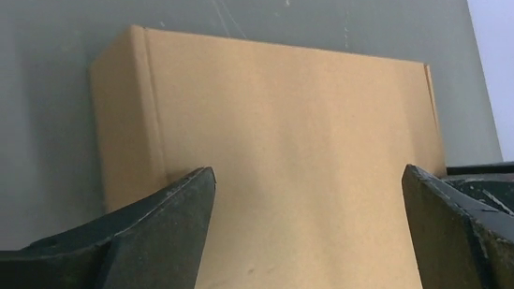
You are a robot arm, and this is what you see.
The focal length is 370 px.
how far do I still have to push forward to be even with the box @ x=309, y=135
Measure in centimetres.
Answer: 5.2
